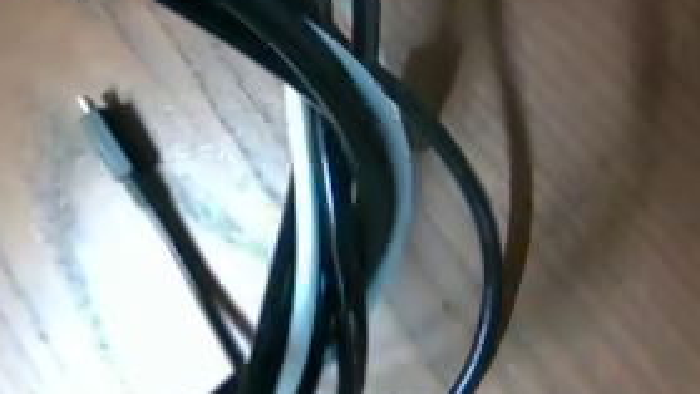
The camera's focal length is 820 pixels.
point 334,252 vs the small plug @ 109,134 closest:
point 334,252
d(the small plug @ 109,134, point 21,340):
7.5 centimeters
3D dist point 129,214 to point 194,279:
2.8 centimeters
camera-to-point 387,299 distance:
21.6 centimeters
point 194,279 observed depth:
22.9 centimeters
